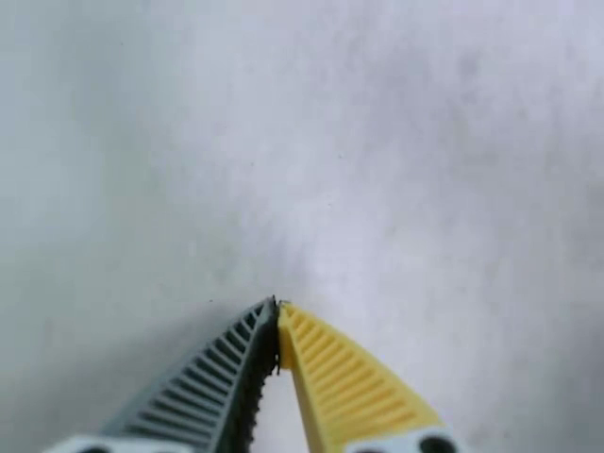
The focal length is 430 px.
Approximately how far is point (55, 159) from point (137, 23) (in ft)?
0.200

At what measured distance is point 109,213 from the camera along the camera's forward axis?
0.493 feet

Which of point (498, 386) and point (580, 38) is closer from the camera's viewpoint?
point (498, 386)

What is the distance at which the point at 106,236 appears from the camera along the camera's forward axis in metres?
0.149

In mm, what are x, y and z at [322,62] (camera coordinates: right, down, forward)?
(7, -62, 161)

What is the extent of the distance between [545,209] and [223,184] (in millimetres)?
113

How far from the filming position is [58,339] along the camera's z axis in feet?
0.466

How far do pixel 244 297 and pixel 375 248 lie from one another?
4.8 cm

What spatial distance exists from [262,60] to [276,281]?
0.274 ft

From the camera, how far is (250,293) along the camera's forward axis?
0.473 feet

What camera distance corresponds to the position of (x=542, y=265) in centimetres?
14.5

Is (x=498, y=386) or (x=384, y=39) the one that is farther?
(x=384, y=39)

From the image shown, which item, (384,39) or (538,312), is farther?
(384,39)

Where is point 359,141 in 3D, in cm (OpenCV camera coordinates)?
(2.0, -3.2, 15.5)

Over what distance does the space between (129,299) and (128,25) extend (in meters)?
0.105

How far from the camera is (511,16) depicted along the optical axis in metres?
0.164

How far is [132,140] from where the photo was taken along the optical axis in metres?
0.156

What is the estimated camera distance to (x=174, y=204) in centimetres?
15.1

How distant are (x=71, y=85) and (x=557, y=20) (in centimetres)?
18.6

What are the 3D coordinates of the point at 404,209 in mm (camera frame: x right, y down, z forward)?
(35, -6, 150)

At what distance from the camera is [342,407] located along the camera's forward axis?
0.086 metres
